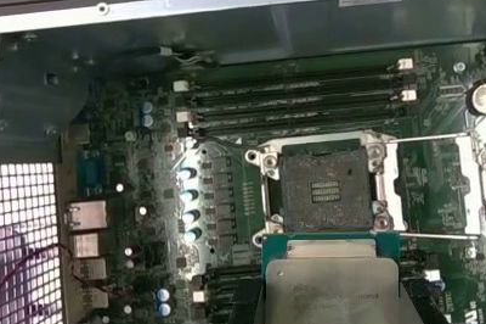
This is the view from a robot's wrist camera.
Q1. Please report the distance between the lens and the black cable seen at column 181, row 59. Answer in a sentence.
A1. The depth is 307 mm.

